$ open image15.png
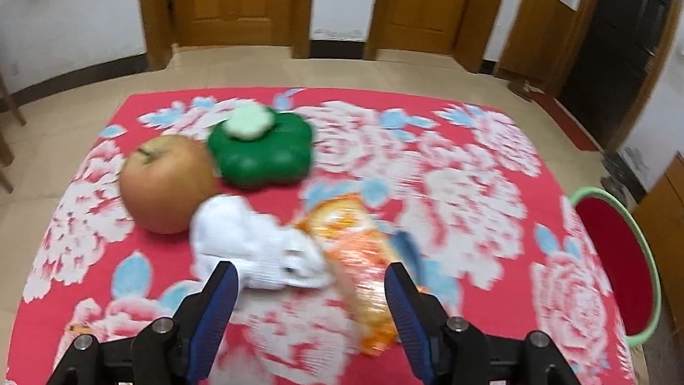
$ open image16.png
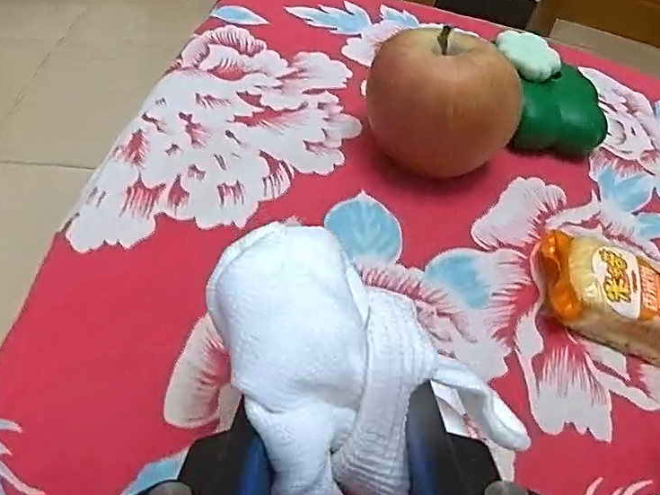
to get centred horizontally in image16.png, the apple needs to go left.
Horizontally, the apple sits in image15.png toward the left.
